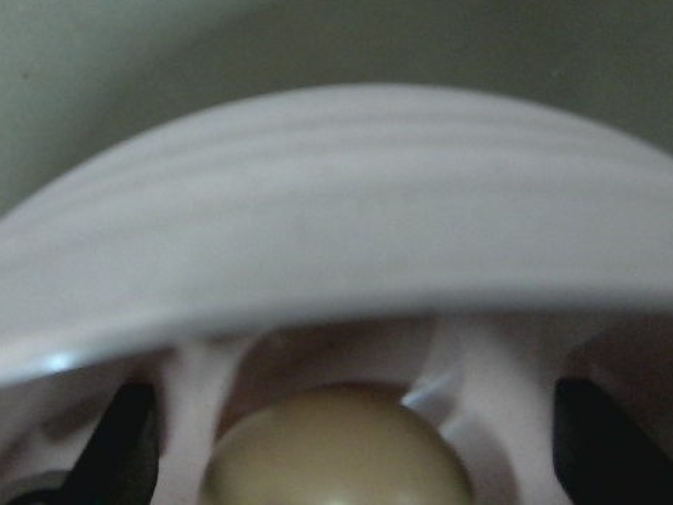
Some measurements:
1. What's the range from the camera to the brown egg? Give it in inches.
about 4.9 inches
